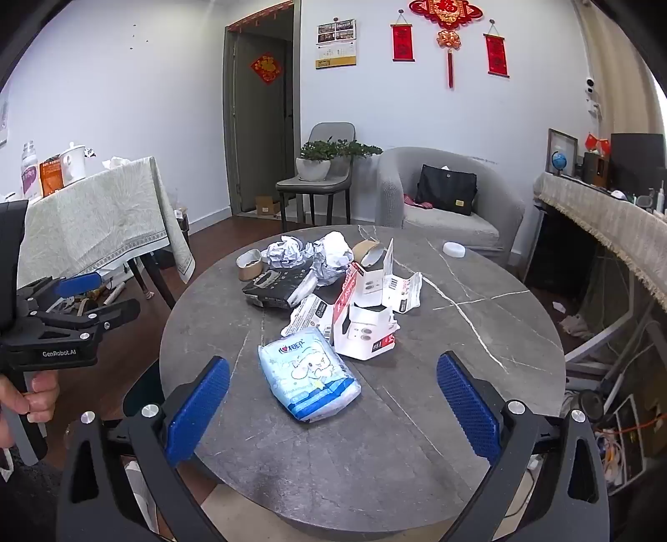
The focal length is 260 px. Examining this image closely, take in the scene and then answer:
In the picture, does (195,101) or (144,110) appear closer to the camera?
(144,110)

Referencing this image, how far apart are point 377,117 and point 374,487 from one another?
6.025 ft

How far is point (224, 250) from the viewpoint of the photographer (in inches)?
67.38

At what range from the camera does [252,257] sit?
0.37 m

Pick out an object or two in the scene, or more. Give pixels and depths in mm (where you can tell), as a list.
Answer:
- tape roll (249,264)
- round grey table (375,438): 149 mm
- black packet (277,286): 268 mm
- blue tissue pack (307,371): 176 mm

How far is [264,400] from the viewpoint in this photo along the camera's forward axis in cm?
17.7

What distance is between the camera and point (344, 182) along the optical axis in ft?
4.95

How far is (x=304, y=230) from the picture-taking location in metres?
0.48

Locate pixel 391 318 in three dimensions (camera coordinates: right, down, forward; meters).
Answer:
(0.055, 0.035, 0.233)

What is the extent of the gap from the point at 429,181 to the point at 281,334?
1.33 m

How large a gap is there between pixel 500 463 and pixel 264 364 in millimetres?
169

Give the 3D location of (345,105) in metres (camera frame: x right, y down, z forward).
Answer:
(0.091, -1.237, 1.494)

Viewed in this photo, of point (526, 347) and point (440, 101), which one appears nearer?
point (526, 347)

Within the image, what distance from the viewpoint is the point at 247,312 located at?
272 millimetres

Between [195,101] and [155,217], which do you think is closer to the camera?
[155,217]

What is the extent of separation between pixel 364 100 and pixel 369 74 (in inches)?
8.29

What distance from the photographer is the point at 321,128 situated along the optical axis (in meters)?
1.61

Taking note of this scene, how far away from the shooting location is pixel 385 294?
0.29m
